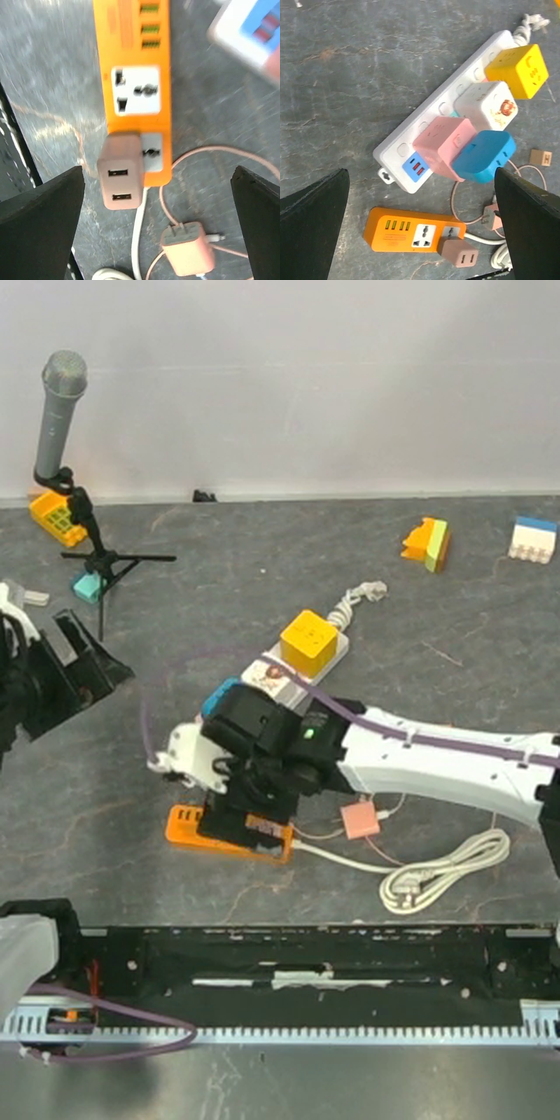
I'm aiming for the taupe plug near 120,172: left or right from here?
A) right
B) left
B) left

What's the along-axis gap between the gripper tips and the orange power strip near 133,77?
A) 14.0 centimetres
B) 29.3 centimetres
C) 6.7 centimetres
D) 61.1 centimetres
C) 6.7 centimetres

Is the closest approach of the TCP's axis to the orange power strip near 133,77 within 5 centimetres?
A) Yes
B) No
A) Yes

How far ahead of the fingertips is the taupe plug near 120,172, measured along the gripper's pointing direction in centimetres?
0.6 centimetres

